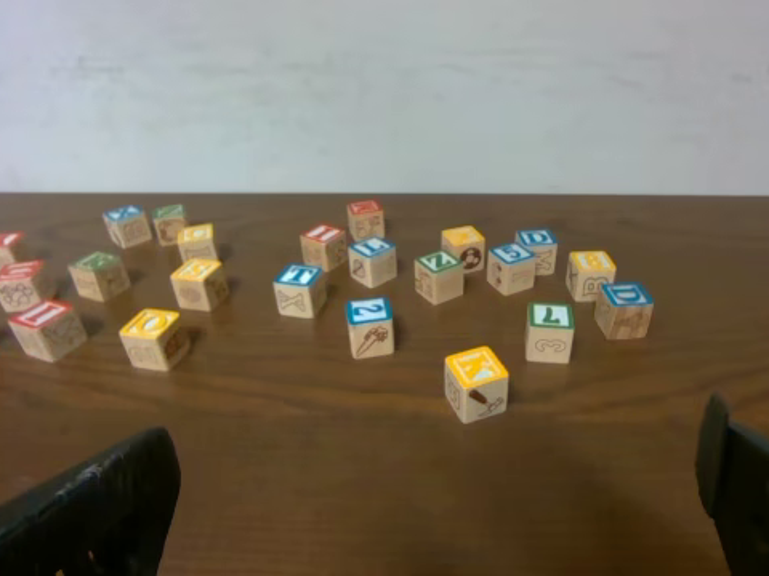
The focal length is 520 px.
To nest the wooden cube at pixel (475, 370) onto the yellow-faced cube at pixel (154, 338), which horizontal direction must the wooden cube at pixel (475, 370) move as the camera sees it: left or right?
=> left
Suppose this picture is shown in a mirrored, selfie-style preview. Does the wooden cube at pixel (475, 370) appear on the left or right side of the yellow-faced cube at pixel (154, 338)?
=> left
